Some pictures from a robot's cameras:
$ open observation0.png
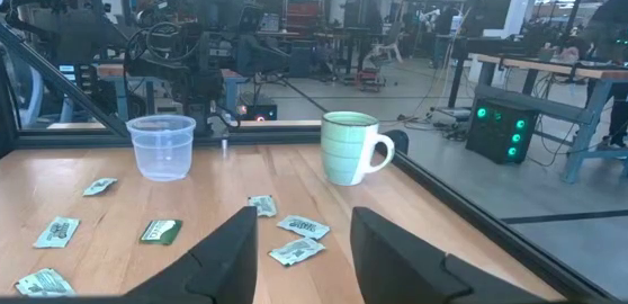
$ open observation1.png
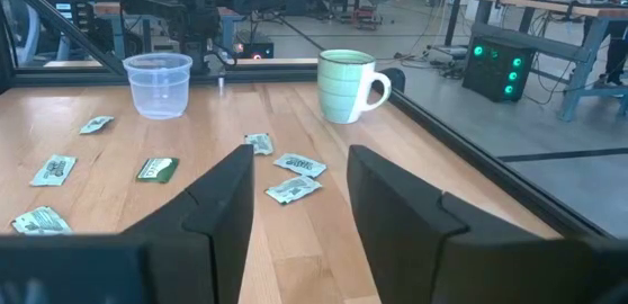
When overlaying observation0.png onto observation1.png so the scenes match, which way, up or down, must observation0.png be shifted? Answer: Up
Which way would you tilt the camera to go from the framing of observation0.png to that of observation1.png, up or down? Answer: Down
